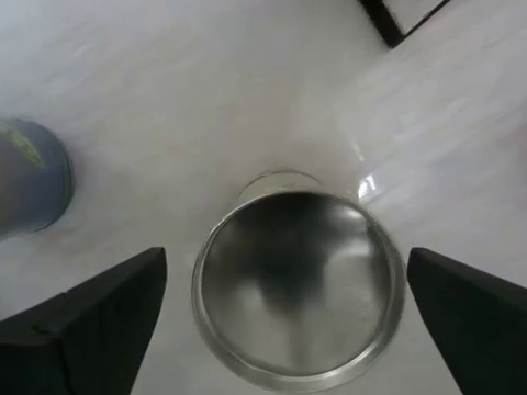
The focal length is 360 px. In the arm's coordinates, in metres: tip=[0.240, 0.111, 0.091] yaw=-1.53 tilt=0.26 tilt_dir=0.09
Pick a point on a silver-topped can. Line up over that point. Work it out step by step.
Silver-topped can: at (294, 288)
Going straight down, the gripper lands at: (289, 262)
Error right in the picture ≈ 0.002 m
Error up in the picture ≈ -0.008 m
Picture right, in the arm's axes = (cos(yaw), sin(yaw)) = (cos(-1.53), sin(-1.53)) = (0.041, -0.999)
Picture up, in the arm's axes = (-sin(yaw), cos(yaw)) = (0.999, 0.041)
Move = error right · picture right + error up · picture up = 0.002 · (0.041, -0.999) + (-0.008) · (0.999, 0.041) = (-0.008, -0.002) m
New position = tip + move = (0.240, 0.111) + (-0.008, -0.002) = (0.232, 0.109) m
Length of the move = √((-0.008)² + (-0.002)²) = 0.008 m
Lined up already (within 0.02 m)? 0.008 < 0.02, so yes
